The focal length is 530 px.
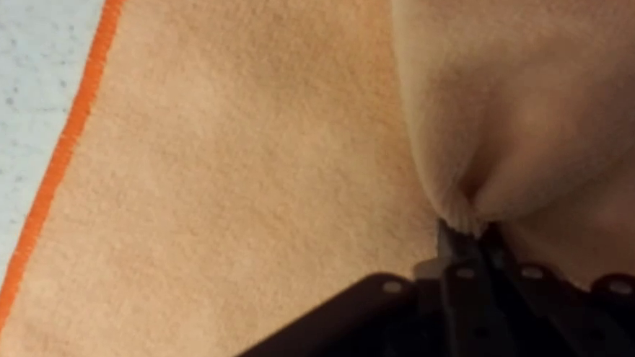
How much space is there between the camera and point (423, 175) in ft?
0.516

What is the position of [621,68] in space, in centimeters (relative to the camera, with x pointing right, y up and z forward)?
(8.6, 3.1, 14.4)

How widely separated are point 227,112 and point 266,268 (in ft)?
0.170

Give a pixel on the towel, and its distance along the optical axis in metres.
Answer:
[247, 140], 0.164 metres

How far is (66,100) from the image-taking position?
0.166m

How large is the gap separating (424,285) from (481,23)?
0.240ft

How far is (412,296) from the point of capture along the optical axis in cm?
11.9

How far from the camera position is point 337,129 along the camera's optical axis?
161 mm

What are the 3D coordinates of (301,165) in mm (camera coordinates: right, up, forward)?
(-5, 4, 165)

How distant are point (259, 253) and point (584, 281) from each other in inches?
4.11

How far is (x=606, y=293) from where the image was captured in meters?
0.112

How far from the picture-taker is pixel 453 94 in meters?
0.147

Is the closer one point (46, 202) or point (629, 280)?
point (629, 280)

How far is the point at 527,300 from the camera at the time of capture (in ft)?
0.367

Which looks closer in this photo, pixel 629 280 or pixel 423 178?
pixel 629 280

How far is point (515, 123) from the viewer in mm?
151

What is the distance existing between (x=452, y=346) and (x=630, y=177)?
10.1 cm

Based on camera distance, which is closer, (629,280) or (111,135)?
(629,280)
